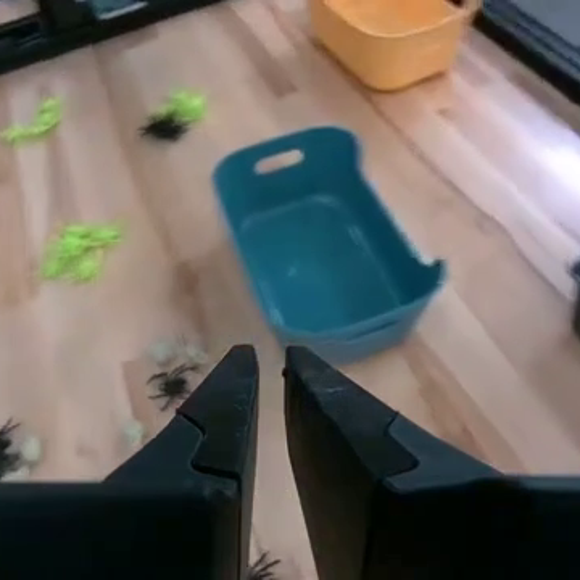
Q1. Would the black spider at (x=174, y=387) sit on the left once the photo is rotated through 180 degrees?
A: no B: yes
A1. A: no

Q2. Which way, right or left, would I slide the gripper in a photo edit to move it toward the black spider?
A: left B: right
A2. A: left

